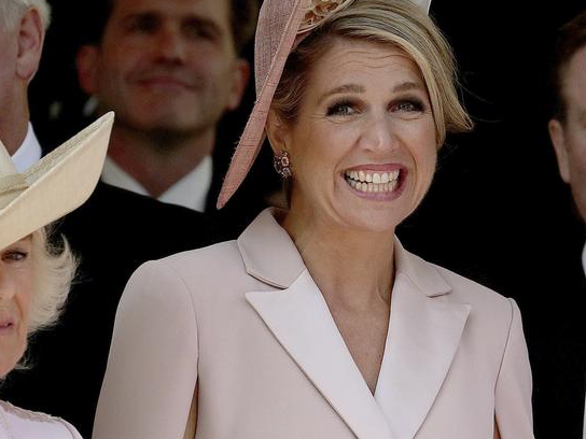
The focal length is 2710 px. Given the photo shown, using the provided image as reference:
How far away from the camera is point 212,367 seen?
5.77 m

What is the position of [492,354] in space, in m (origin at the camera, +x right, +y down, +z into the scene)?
(0.47, 0.32, 6.34)

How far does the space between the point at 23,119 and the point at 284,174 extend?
1.00 meters

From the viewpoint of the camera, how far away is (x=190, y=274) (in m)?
5.95

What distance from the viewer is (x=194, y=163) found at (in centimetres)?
991

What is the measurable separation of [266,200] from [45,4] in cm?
93

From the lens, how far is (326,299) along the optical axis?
6196mm

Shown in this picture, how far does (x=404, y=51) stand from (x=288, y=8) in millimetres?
299

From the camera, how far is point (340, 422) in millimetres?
5802

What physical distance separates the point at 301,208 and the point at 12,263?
69.7 inches

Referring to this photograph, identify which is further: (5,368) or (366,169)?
(366,169)

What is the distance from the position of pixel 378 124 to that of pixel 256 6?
4183 millimetres

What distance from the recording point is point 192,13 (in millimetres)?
9862

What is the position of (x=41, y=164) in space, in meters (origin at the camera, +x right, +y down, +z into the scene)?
(-0.48, -0.11, 5.19)

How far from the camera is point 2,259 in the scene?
4739 millimetres

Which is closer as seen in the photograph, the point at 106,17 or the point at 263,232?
the point at 263,232

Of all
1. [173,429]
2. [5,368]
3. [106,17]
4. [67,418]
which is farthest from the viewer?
[106,17]

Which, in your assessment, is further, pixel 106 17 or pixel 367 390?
pixel 106 17

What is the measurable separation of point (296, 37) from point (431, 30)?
0.32m

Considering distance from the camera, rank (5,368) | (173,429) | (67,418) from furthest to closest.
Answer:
1. (67,418)
2. (173,429)
3. (5,368)

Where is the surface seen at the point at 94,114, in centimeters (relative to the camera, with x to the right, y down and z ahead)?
(-74, -39, 1003)

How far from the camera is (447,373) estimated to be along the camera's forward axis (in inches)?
241

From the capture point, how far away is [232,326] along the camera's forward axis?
5.89 metres
